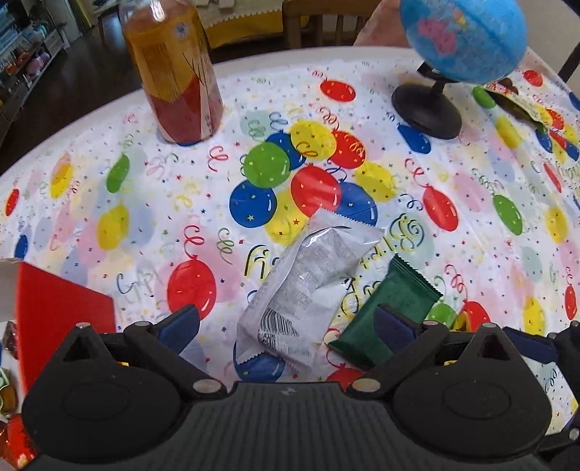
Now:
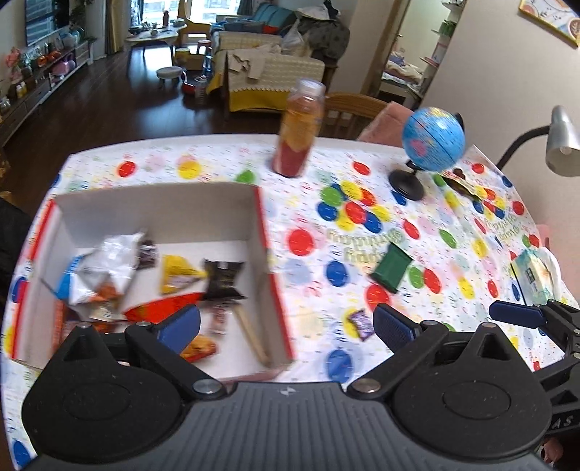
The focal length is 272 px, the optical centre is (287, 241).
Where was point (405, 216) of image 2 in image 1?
[427, 179]
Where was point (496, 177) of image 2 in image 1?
[561, 93]
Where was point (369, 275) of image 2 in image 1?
[333, 350]
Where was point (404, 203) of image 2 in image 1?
[426, 148]
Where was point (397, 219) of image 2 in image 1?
[411, 188]
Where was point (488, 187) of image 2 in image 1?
[551, 107]
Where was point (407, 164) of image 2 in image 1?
[422, 72]
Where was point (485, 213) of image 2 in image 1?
[555, 151]
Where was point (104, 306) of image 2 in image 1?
out of view
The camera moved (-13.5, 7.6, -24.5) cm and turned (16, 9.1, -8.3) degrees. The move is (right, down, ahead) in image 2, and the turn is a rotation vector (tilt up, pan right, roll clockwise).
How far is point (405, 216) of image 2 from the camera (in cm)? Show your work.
Same point in image 1: (427, 179)
Lens distortion: too large to triangulate
Estimated depth ≈ 50.5 cm
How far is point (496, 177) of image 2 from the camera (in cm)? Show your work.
Same point in image 1: (561, 93)
Lens distortion: too large to triangulate
Estimated depth ≈ 61.8 cm
